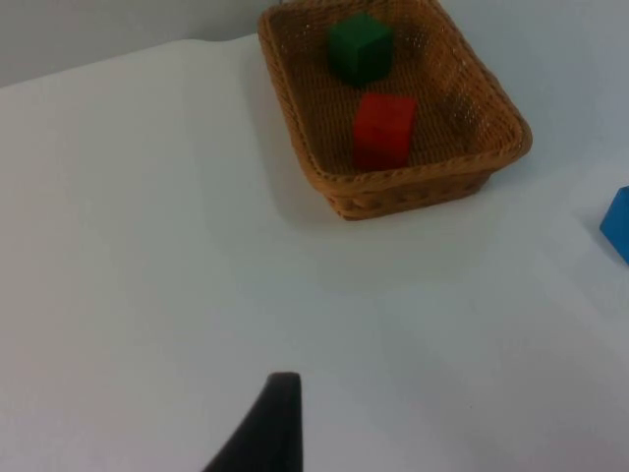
Along the viewing direction, how far away is the spot at x=587, y=374, in inches? Answer: 17.1 in
From this vantage point, how far off is the red cube at x=383, y=129, in inches? Answer: 20.4 in
Need to know the nearer one: the spot at x=131, y=328 or the spot at x=255, y=221. Answer: the spot at x=131, y=328
Measured from the camera, is the spot at x=258, y=390 farther than the spot at x=210, y=279? Yes or no? Answer: no
